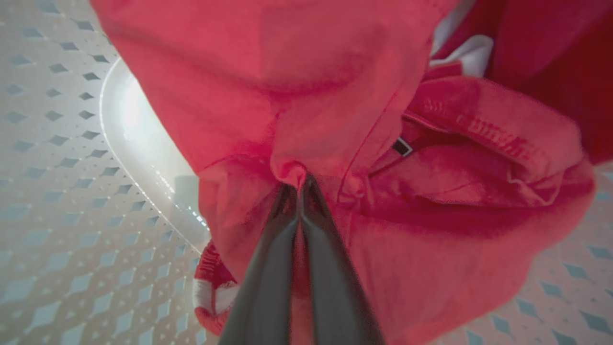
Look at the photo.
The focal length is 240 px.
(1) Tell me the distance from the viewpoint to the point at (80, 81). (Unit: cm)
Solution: roughly 11.0 cm
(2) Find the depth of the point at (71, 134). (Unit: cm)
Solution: roughly 11.0 cm
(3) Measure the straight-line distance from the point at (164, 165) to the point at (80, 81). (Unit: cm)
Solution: roughly 6.4 cm
